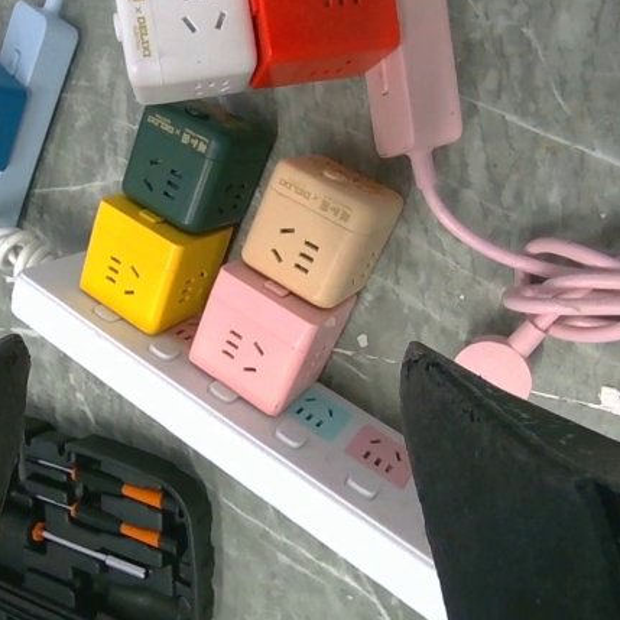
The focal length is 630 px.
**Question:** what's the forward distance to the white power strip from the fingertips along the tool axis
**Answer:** About 4.5 centimeters.

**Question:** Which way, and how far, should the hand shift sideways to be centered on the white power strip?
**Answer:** It's 4.5 centimeters right.

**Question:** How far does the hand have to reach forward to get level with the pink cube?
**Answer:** Still 9.2 centimeters.

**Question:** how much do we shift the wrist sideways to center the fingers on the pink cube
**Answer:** Maybe 1.8 centimeters right.

